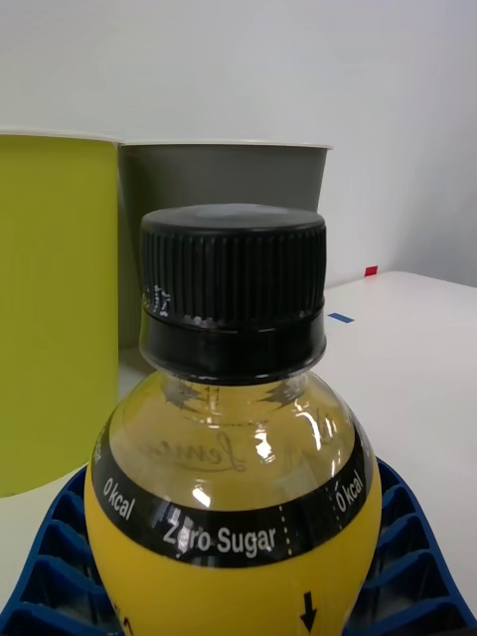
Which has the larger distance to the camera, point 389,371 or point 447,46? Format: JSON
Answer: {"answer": "point 447,46"}
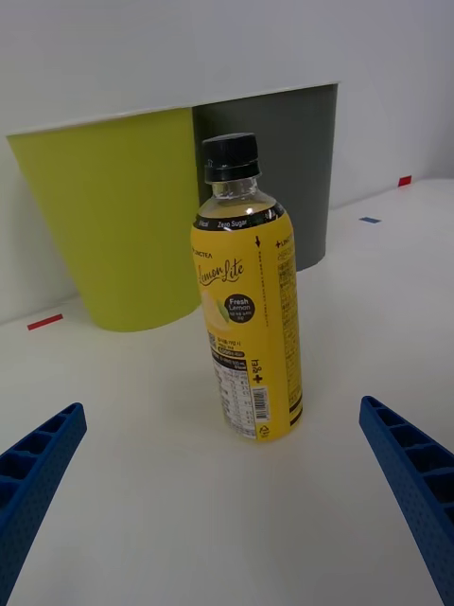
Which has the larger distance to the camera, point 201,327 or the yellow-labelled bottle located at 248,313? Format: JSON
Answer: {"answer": "point 201,327"}
